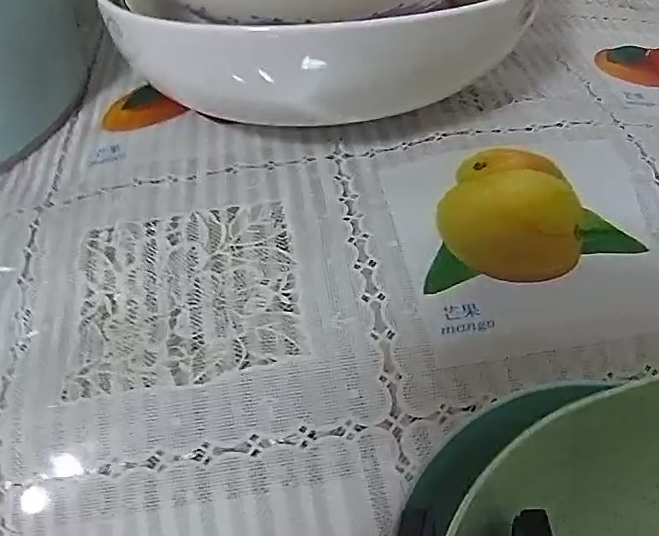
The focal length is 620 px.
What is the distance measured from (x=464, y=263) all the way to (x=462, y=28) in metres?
0.081

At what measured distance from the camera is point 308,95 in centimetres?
20.9

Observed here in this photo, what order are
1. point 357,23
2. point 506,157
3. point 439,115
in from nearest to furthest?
1. point 357,23
2. point 506,157
3. point 439,115

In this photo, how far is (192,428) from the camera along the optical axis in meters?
0.171

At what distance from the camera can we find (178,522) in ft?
0.504

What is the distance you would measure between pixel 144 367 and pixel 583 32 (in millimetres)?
292

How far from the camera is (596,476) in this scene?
12.3 cm

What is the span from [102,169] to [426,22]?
0.145m

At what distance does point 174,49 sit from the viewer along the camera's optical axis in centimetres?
19.6

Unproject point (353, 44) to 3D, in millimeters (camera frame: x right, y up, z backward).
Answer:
(5, 72, -188)

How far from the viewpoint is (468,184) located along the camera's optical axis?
8.68 inches

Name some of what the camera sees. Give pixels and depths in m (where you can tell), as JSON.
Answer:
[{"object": "white bowl", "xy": [318, 69], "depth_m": 0.197}, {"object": "teal plate", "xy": [468, 469]}, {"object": "bench", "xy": [238, 299], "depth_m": 0.199}]

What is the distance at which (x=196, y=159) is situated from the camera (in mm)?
247

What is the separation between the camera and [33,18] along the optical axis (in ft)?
0.792

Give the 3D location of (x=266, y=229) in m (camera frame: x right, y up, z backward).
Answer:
(-0.023, 0.014, -0.218)

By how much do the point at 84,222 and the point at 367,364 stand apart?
0.128 m

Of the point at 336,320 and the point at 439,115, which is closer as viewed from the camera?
the point at 336,320

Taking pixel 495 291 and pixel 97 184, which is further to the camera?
pixel 97 184
